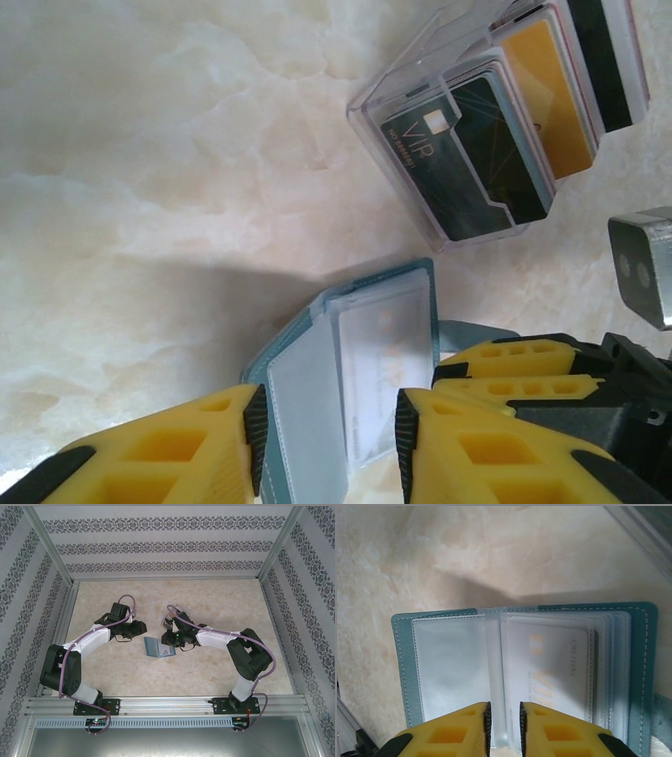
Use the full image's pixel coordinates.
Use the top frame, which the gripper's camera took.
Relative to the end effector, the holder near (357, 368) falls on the right.
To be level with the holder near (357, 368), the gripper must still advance 90 millimeters.
